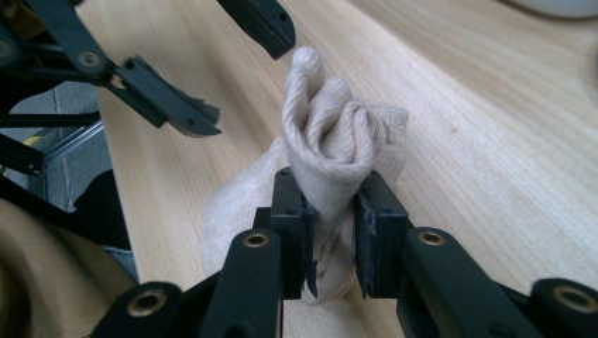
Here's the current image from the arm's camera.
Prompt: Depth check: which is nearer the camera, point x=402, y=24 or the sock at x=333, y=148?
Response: the sock at x=333, y=148

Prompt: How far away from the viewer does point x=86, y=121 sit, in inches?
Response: ~48.2 inches

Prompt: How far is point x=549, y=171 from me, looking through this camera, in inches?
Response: ~4.5 inches

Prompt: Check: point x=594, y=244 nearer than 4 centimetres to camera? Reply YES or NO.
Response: NO

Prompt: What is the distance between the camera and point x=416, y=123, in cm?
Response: ~13.8 centimetres

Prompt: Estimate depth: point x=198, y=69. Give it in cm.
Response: ~20.0 centimetres

